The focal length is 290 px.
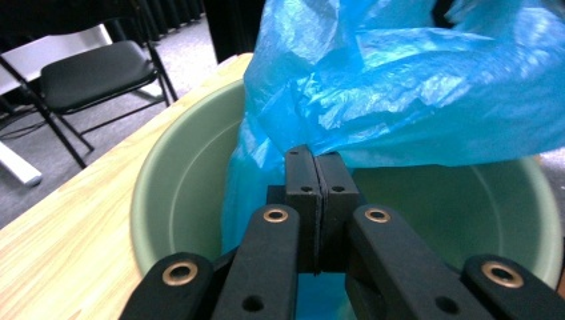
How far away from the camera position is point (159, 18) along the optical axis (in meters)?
2.204

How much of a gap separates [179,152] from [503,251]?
0.643 ft

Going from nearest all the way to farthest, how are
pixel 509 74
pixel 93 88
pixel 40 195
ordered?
pixel 509 74 → pixel 93 88 → pixel 40 195

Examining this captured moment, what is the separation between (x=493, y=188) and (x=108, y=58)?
52.04 inches

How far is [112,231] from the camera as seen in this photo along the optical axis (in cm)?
37.5

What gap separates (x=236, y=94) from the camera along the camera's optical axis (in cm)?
22.7

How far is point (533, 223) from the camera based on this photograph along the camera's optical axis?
0.132 metres

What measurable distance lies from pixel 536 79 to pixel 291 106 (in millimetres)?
93

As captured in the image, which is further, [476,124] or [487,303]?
[476,124]

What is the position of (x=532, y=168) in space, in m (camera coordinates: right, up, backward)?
(0.128, -0.004, -0.147)

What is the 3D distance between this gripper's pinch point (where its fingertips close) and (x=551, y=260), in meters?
0.107

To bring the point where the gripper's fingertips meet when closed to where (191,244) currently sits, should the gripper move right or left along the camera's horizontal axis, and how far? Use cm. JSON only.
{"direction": "left", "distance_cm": 7.1}

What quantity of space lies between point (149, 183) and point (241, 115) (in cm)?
10.1

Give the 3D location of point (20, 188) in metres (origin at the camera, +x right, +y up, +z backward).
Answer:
(-1.174, -0.127, -1.287)

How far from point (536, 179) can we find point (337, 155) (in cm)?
11.3

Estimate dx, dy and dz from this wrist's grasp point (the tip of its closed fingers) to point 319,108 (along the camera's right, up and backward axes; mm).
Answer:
(5, 23, -6)

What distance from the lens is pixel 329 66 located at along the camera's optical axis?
133 mm

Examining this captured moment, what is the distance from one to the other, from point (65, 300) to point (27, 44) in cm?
162.5

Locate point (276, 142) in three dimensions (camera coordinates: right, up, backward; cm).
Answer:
(-0.3, 0.8, -12.5)

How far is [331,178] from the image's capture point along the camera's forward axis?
0.286 feet

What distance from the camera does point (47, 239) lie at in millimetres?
374

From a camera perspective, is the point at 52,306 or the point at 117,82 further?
the point at 117,82

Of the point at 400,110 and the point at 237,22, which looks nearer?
the point at 400,110

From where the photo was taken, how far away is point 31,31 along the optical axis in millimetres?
807

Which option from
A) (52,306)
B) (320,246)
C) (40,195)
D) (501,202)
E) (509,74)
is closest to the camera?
(320,246)

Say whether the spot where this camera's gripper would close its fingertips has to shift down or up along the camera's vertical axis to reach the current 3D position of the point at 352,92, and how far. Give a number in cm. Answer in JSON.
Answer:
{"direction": "up", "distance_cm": 2.9}

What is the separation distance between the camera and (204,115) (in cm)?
21.4
